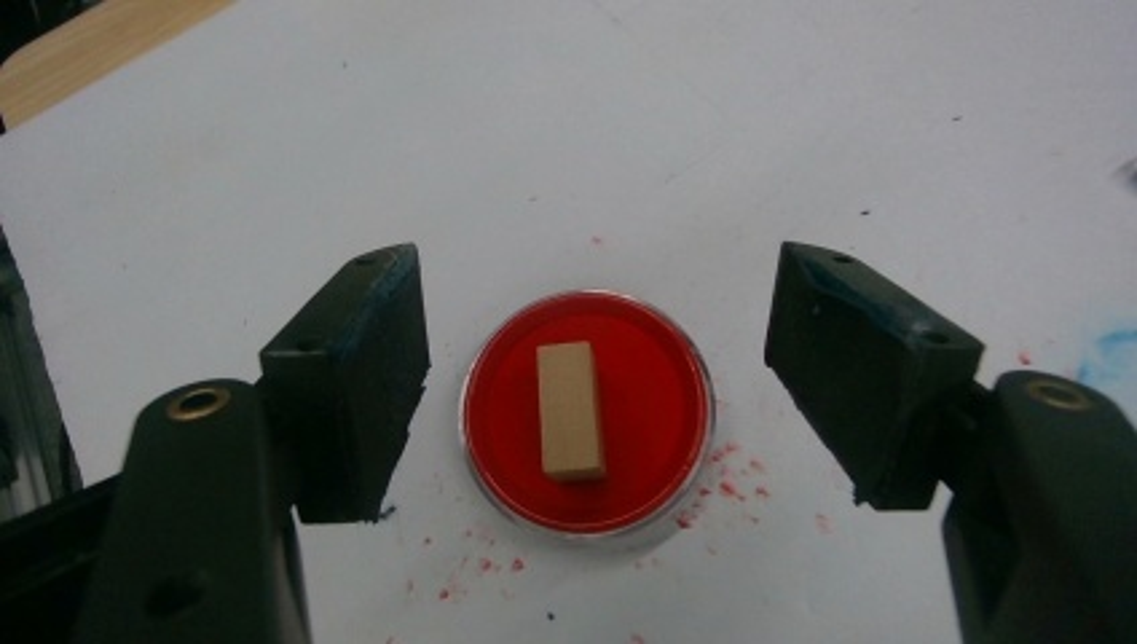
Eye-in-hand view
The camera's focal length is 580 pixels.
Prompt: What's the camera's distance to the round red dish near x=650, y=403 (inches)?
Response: That's 7.1 inches.

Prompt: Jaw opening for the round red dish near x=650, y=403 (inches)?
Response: roughly 3.1 inches

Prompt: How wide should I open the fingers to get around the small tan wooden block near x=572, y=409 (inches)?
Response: Probably around 0.7 inches.

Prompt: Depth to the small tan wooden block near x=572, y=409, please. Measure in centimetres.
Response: I'd say 17.2 centimetres.

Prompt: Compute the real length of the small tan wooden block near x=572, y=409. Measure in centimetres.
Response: Estimated 4.0 centimetres.

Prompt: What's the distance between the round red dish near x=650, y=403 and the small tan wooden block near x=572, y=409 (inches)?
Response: 1.0 inches

